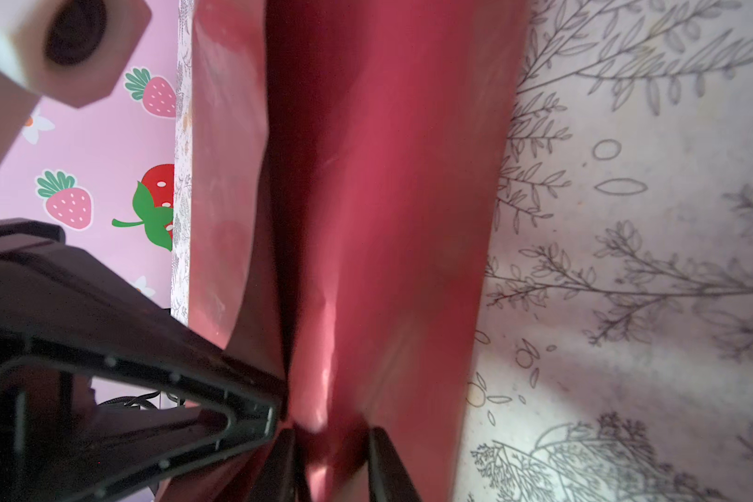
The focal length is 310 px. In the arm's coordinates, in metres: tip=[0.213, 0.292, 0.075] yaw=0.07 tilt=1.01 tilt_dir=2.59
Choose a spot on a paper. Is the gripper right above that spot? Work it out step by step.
Paper: pixel (623, 451)
Going straight down, the gripper lands at: (331, 447)
Error right in the image: about 0.055 m
Error up in the image: about -0.001 m
Image right, in the arm's axes = (cos(yaw), sin(yaw)) = (cos(0.07), sin(0.07)) = (0.998, 0.070)
Image up, in the arm's axes = (-sin(yaw), cos(yaw)) = (-0.070, 0.998)
Move = error right * image right + error up * image up = 0.055 * (0.998, 0.070) + (-0.001) * (-0.070, 0.998) = (0.055, 0.003) m
Target = tip + move = (0.213, 0.292) + (0.055, 0.003) = (0.268, 0.295) m
Length of the move = sqrt(0.055^2 + 0.003^2) = 0.055 m
Lined up (within 0.02 m)? 0.055 >= 0.02, so no
